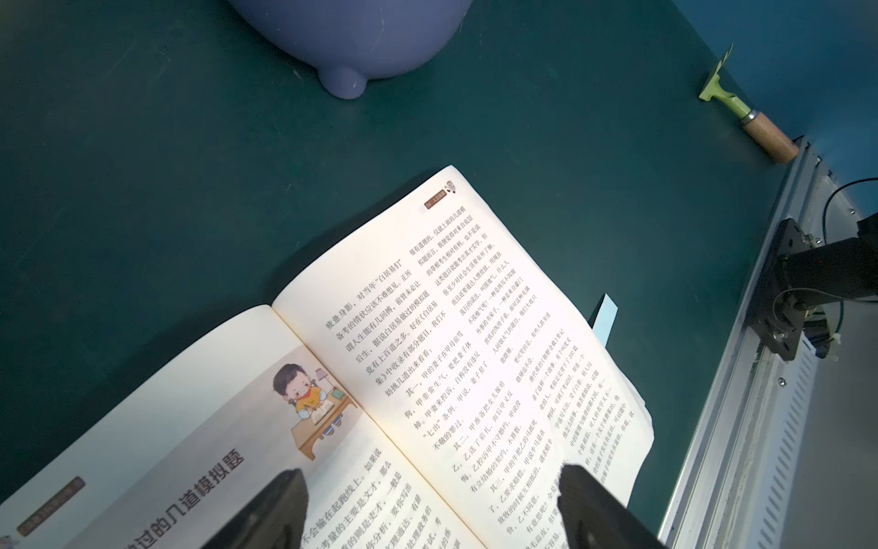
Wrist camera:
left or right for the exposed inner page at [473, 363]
right
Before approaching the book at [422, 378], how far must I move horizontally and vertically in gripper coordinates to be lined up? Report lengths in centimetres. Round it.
1 cm left; 4 cm down
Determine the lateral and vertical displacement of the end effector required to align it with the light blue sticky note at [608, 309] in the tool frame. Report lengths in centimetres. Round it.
15 cm right; 5 cm down
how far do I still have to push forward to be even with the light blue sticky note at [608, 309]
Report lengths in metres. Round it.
0.17 m
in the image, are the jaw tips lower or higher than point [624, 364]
lower
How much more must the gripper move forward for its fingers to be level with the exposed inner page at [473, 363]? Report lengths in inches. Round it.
4 in
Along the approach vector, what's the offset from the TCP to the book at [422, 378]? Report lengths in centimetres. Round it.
8 cm
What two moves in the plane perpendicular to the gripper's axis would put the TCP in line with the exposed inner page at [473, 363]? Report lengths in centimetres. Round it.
2 cm right; 4 cm down
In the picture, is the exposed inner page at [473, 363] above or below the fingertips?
above
